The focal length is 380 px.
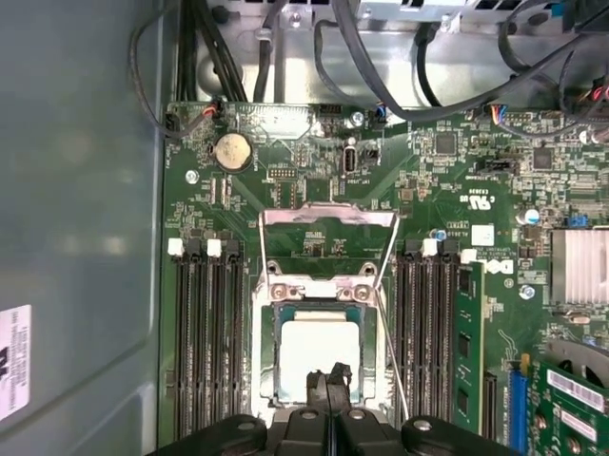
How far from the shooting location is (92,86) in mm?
140

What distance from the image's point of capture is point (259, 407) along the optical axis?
0.698 ft

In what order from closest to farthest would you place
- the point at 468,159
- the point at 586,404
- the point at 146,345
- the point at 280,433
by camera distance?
the point at 280,433 < the point at 586,404 < the point at 146,345 < the point at 468,159

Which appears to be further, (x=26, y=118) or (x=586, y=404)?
(x=586, y=404)

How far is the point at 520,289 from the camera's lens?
21.9 centimetres

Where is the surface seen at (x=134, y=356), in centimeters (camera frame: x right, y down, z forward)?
(-8.4, 6.2, 18.7)

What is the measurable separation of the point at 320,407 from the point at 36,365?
0.293ft

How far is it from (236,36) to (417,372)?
232 mm

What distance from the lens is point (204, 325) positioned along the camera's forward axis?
210 millimetres

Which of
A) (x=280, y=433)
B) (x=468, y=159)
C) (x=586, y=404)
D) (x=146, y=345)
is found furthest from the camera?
(x=468, y=159)

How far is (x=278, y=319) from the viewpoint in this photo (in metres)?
0.212

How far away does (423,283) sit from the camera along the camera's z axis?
21.4 cm

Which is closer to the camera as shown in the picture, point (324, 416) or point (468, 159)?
point (324, 416)

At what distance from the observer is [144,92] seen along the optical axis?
0.590 feet

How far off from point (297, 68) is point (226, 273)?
133 mm

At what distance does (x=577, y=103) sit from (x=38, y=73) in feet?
0.855

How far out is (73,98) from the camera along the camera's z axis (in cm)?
12.6

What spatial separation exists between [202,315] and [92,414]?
71mm

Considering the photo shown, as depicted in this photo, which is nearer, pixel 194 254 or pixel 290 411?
pixel 290 411

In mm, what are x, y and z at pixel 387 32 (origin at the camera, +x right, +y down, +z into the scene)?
(53, -125, 234)

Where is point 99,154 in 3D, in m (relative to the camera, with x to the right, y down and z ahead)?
(-0.080, -0.031, 0.147)

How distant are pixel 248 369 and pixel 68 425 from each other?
0.097 m

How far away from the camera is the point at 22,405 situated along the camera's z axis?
109 mm
